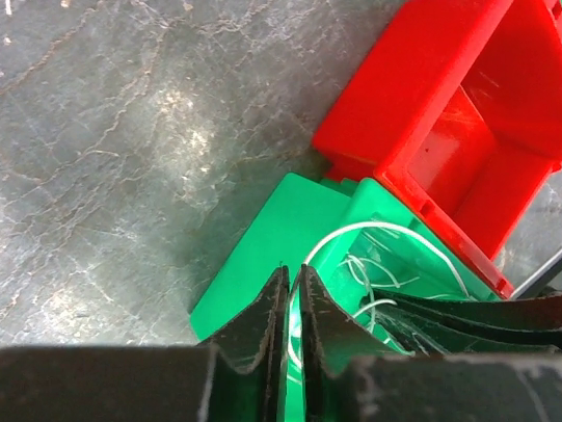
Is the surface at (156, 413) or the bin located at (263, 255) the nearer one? The surface at (156, 413) is in front.
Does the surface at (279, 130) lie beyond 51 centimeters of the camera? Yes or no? No
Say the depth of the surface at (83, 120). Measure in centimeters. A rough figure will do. Roughly 18 centimeters from the viewpoint.
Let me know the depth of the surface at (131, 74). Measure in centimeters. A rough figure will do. Depth: 18 centimeters.
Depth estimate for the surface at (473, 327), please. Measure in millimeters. Roughly 192 millimeters.
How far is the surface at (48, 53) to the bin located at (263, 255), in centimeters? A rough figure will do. I get 13 centimeters.
